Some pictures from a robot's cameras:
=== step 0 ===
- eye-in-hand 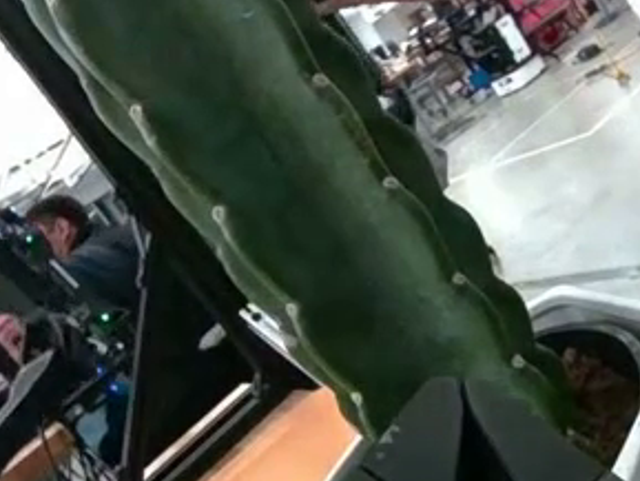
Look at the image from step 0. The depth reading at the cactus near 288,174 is 17.8 centimeters.
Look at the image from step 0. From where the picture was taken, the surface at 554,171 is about 434.5 centimeters away.
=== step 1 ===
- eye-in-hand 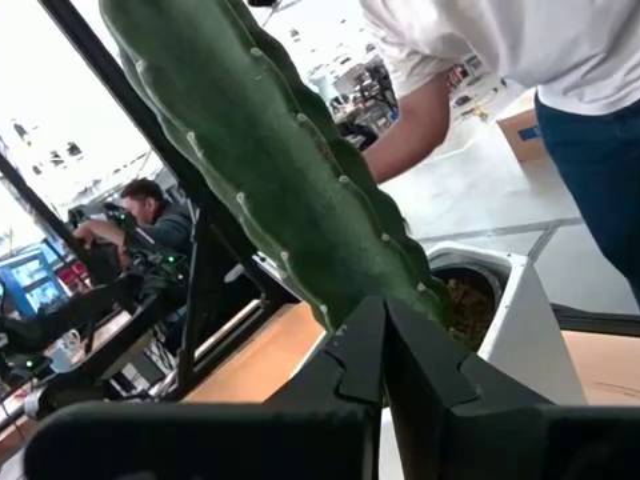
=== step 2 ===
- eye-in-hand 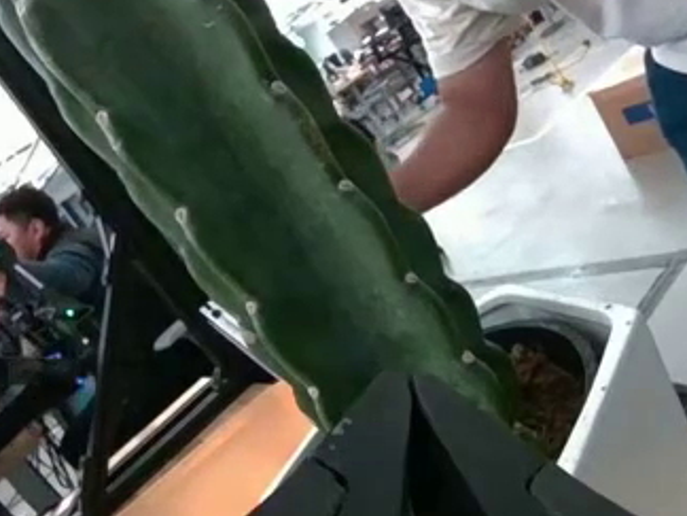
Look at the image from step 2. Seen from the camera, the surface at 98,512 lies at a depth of 74.3 centimeters.
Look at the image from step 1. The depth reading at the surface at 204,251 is 82.2 centimeters.
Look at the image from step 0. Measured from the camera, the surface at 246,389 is 89.2 centimeters away.
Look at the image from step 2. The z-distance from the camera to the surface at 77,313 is 87.7 centimeters.
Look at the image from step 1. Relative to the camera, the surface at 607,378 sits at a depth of 28.0 centimeters.
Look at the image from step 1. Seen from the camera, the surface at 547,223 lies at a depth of 248.8 centimeters.
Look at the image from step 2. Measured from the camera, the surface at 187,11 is 16.9 centimeters away.
